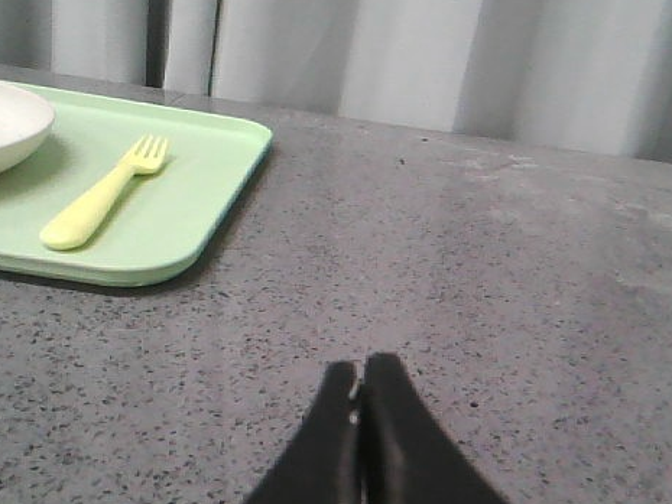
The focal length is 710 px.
Tell me the distance from the camera to the spot at column 201, row 240.
A) 17 centimeters B) 35 centimeters
B
Camera distance of the spot at column 197, row 133?
A) 55 centimeters B) 112 centimeters
A
Which one's nearer, the spot at column 192, row 331 or the spot at column 203, row 146?
A) the spot at column 192, row 331 B) the spot at column 203, row 146
A
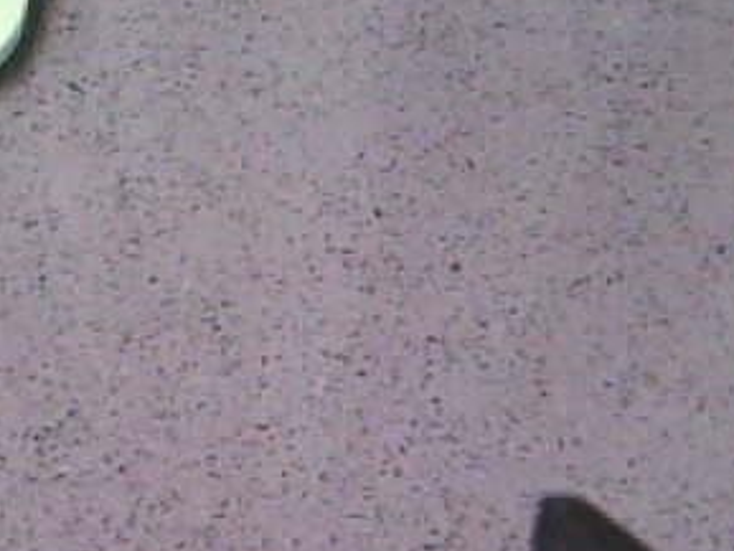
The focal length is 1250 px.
Tell me the distance from the camera to the spot at column 156, row 369.
A) 18 centimeters B) 57 centimeters C) 32 centimeters
C
Camera distance of the spot at column 422, row 1?
A) 88 centimeters B) 40 centimeters
B
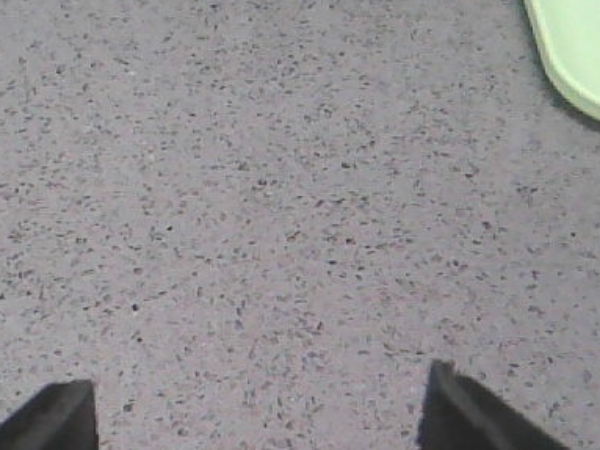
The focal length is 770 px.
Tell me the distance from the camera to the spot at column 495, row 303.
A) 40 centimeters B) 16 centimeters C) 64 centimeters D) 25 centimeters
D
Camera distance of the spot at column 310, row 416?
A) 45 centimeters B) 91 centimeters C) 22 centimeters
C
